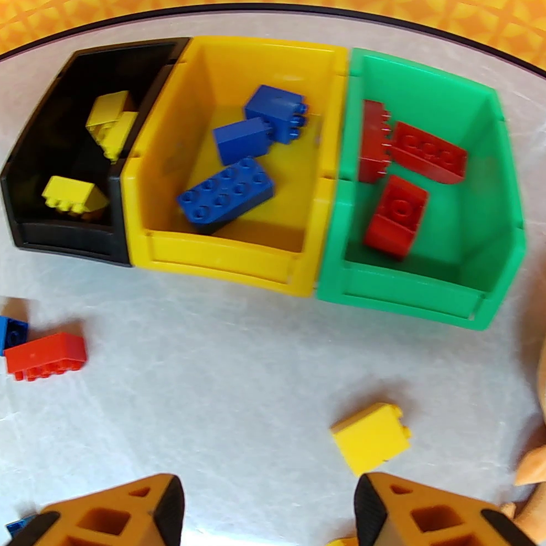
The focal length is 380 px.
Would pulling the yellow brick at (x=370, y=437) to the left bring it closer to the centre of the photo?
yes

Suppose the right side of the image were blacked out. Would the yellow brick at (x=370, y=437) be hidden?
yes

